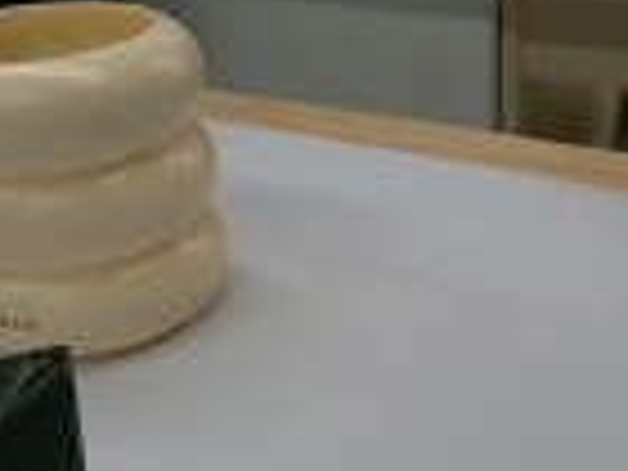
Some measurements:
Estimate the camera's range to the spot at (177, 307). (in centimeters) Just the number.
33.7
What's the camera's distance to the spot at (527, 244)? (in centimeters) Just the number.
38.6
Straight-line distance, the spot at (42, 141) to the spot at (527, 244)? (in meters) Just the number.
0.188
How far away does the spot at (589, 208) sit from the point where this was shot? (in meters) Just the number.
0.412
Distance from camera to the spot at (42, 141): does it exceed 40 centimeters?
no
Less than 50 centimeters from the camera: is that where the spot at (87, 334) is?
yes
